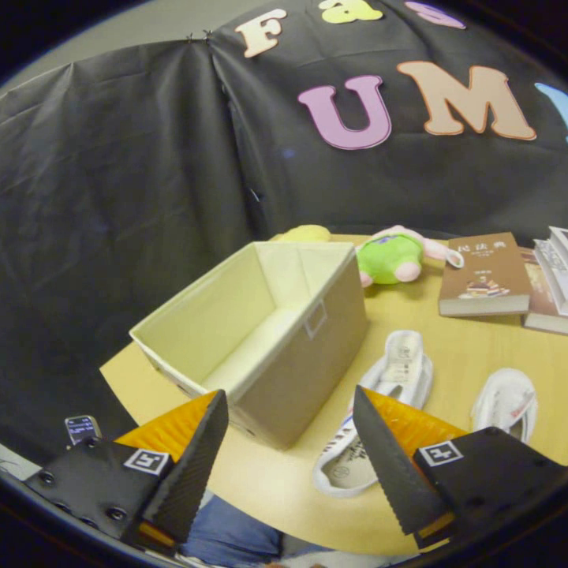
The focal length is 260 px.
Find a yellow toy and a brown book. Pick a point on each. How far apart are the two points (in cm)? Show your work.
Yellow toy: at (301, 233), depth ≈ 64.8 cm
Brown book: at (483, 276), depth ≈ 36.8 cm
Offset in the image plane ≈ 34.7 cm
Depth offset = 64.8 - 36.8 = 28.0 cm
Total distance = √(offset in the image plane² + depth offset²) = √(34.7² + 28.0²) = 44.6 cm
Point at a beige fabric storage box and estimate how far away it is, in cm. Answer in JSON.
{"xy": [284, 339], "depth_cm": 21.7}
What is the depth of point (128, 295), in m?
0.71
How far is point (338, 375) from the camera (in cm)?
33.5
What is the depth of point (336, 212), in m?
0.92
